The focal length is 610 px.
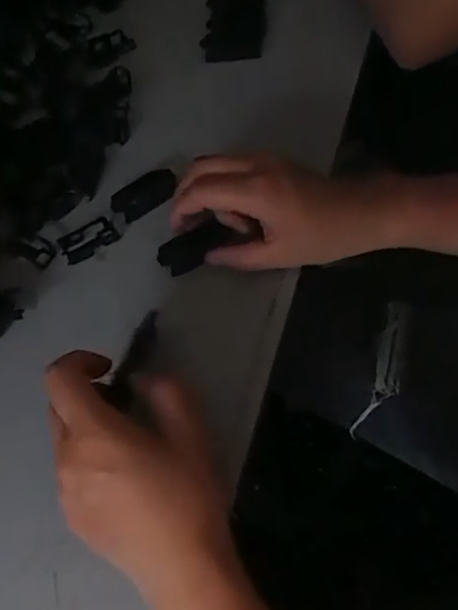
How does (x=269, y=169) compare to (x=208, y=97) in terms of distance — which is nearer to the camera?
(x=269, y=169)

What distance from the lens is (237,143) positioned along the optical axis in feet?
1.582

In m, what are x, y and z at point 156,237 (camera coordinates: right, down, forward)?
(-0.050, -0.047, 0.426)

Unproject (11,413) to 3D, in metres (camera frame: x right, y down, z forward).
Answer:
(-0.132, 0.066, 0.368)

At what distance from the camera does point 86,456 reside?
0.920ft

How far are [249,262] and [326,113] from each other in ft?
0.540

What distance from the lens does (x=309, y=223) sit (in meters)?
0.373

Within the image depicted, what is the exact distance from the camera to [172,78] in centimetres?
50.7

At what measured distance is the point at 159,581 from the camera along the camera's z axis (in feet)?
0.873

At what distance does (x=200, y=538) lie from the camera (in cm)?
27.4

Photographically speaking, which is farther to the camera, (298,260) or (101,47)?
(101,47)

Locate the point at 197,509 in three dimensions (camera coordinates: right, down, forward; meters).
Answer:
(-0.014, 0.094, 0.279)

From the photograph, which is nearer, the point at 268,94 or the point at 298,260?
the point at 298,260

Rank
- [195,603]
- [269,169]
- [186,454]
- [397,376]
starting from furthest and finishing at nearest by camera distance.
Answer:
1. [397,376]
2. [269,169]
3. [186,454]
4. [195,603]

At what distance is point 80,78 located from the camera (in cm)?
50.7

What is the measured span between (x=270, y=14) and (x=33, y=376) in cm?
35.9

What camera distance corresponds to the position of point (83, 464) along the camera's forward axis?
280 mm

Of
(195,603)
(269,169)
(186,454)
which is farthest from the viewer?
(269,169)

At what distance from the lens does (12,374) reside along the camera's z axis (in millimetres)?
377

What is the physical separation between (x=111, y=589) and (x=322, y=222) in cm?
23.9

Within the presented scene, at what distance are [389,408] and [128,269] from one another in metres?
0.236

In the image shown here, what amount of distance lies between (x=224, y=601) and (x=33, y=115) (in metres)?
0.388

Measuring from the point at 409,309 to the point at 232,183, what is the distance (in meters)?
0.198
